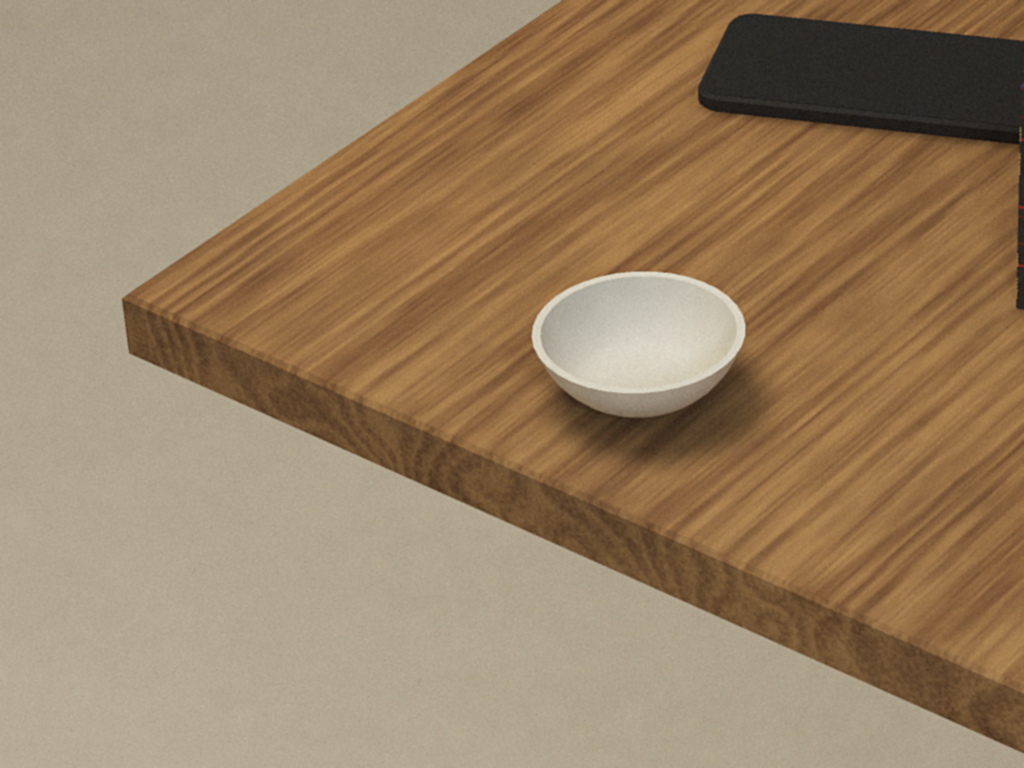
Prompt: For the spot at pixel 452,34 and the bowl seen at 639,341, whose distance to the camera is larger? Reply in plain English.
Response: The spot at pixel 452,34 lies farther out.

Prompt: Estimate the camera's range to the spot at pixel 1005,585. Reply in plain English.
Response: Depth: 4.5 ft.

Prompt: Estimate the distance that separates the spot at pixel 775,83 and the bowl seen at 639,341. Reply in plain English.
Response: Looks like 0.6 ft.

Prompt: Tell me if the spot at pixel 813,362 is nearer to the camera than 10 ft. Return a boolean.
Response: true

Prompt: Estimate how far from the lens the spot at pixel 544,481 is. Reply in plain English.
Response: 4.8 ft from the camera.

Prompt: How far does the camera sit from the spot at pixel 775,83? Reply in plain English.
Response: I'd estimate 5.4 ft.

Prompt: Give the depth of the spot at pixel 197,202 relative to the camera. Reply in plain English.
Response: It's roughly 9.9 ft from the lens.

